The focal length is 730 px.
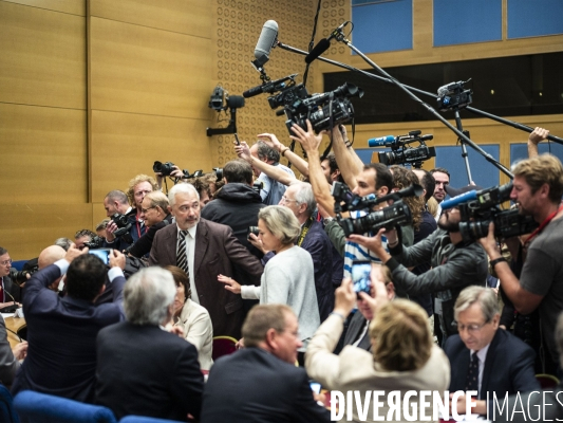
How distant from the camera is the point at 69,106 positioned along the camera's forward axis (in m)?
7.54

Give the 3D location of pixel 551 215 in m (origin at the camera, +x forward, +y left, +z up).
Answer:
(2.78, -1.04, -0.01)

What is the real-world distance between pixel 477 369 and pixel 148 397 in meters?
1.23

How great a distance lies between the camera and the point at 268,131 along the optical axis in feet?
31.6

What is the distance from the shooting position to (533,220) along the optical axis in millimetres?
2799

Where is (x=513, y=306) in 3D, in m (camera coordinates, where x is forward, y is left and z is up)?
(2.96, -0.95, -0.39)

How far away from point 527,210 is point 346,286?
0.79 metres

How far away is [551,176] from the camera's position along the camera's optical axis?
8.96ft

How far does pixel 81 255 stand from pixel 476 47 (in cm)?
719

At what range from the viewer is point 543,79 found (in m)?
8.70

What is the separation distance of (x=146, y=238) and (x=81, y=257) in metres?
1.59

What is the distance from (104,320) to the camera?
9.74ft

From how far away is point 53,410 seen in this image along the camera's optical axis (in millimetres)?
2523

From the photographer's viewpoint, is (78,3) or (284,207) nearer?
(284,207)

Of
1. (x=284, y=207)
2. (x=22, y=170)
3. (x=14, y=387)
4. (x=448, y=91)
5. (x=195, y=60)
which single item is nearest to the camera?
(x=14, y=387)

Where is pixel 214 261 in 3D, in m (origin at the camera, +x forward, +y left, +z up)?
(4.14, 0.38, -0.29)

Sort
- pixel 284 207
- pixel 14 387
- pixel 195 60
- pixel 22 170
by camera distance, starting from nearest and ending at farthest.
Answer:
pixel 14 387
pixel 284 207
pixel 22 170
pixel 195 60

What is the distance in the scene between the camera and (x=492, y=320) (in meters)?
2.72

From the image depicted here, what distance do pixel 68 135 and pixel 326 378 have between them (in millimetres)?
5881

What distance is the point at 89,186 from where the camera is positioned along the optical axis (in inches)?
304

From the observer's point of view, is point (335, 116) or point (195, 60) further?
point (195, 60)

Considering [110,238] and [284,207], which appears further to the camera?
[110,238]

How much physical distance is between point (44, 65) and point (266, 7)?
331 cm
